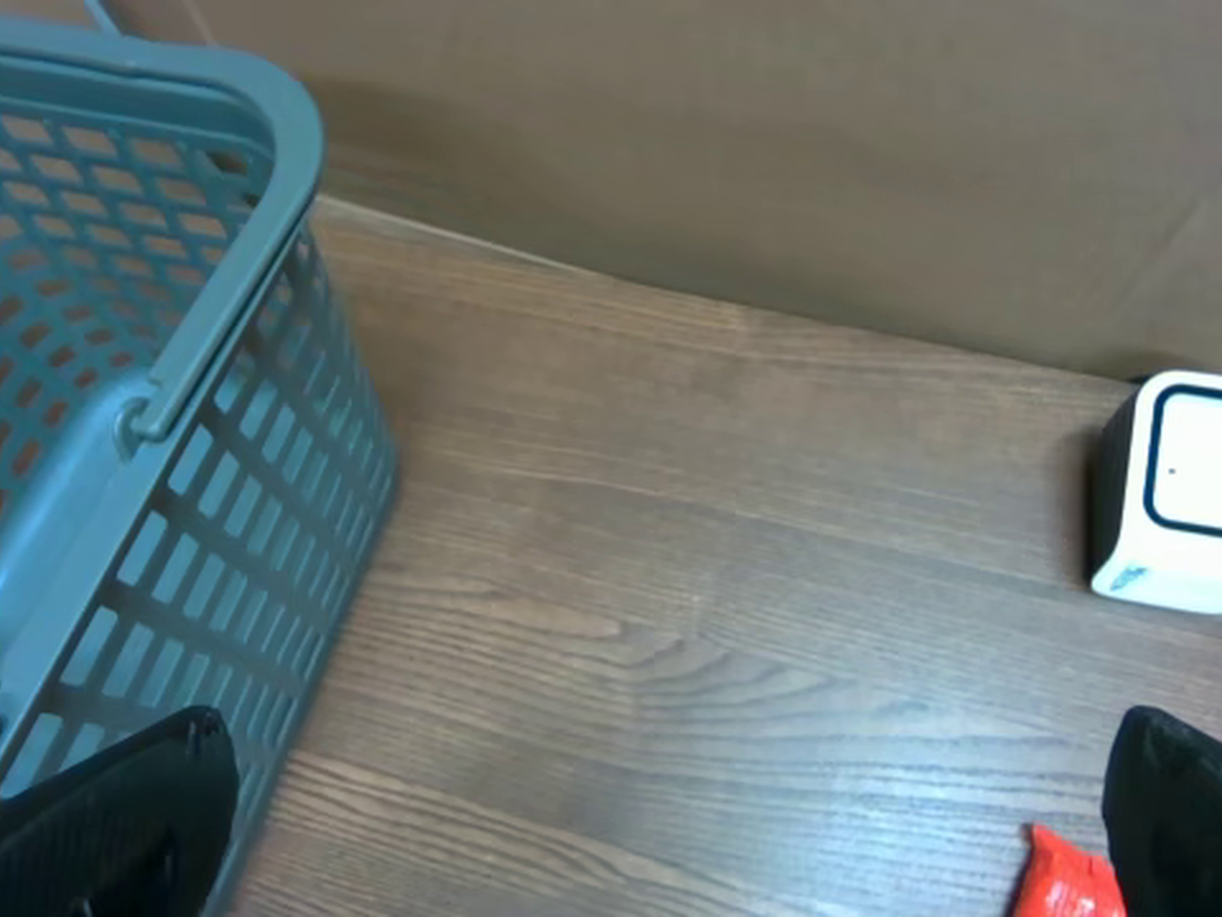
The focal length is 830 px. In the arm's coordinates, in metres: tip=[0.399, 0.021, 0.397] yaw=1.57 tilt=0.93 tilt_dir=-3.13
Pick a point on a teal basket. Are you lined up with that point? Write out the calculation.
Teal basket: at (120, 447)
Spot straight below the gripper: (658, 858)
Gap right in the image ~ -0.185 m
Gap up in the image ~ 0.117 m
Image right, in the arm's axes = (cos(yaw), sin(yaw)) = (cos(1.57), sin(1.57)) = (0.001, 1.000)
Image up, in the arm's axes = (-sin(yaw), cos(yaw)) = (-1.000, 0.001)
Move = gap right * image right + gap up * image up = -0.185 * (0.001, 1.000) + 0.117 * (-1.000, 0.001) = (-0.117, -0.185) m
Target = tip + move = (0.399, 0.021) + (-0.117, -0.185) = (0.282, -0.164) m
Distance to move = sqrt((-0.117)**2 + (-0.185)**2) = 0.219 m
Lined up (within 0.02 m)? 0.219 >= 0.02, so no
